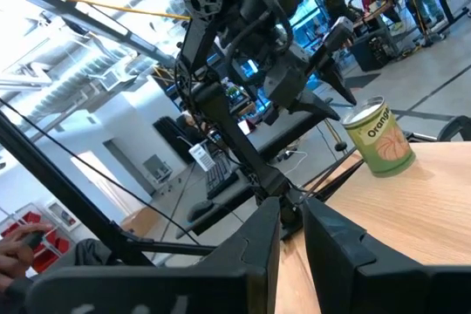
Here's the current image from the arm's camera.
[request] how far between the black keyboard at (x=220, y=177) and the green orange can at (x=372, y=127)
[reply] 917 mm.
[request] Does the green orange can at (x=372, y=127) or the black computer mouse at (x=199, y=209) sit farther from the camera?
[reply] The black computer mouse.
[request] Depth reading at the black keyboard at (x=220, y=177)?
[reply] 1240 mm.
